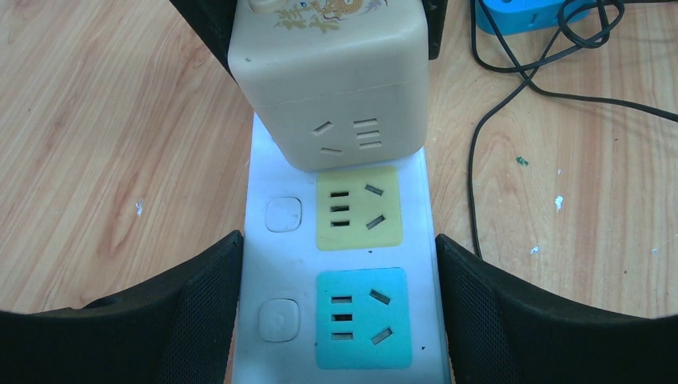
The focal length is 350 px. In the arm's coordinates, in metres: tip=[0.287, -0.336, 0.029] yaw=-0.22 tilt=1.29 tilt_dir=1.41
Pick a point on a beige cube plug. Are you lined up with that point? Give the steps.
Beige cube plug: at (328, 56)
Spot straight below the gripper: (343, 238)
Error right in the picture ~ 0.011 m (measured parallel to the ground, though from here the point appears left of the landing spot)
Error up in the picture ~ 0.025 m
Picture right, in the arm's axes = (cos(yaw), sin(yaw)) = (cos(-0.22), sin(-0.22)) = (0.976, -0.218)
Picture up, in the arm's axes = (-sin(yaw), cos(yaw)) = (0.218, 0.976)
Move = error right * picture right + error up * picture up = 0.011 * (0.976, -0.218) + 0.025 * (0.218, 0.976) = (0.016, 0.022) m
Goal = tip + move = (0.287, -0.336) + (0.016, 0.022) = (0.303, -0.314) m
Length of the move = sqrt(0.016**2 + 0.022**2) = 0.027 m
Lined up (within 0.02 m)? 0.027 >= 0.02, so no
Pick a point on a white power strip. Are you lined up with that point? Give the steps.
White power strip: at (340, 308)
Spot straight below the gripper: (343, 238)
Error right in the picture ~ 0.003 m
Error up in the picture ~ -0.030 m
Picture right, in the arm's axes = (cos(yaw), sin(yaw)) = (cos(-0.22), sin(-0.22)) = (0.976, -0.218)
Picture up, in the arm's axes = (-sin(yaw), cos(yaw)) = (0.218, 0.976)
Move = error right * picture right + error up * picture up = 0.003 * (0.976, -0.218) + (-0.030) * (0.218, 0.976) = (-0.004, -0.030) m
Goal = tip + move = (0.287, -0.336) + (-0.004, -0.030) = (0.283, -0.366) m
Length of the move = sqrt((-0.004)**2 + (-0.030)**2) = 0.030 m
Lined up (within 0.02 m)? 0.030 >= 0.02, so no
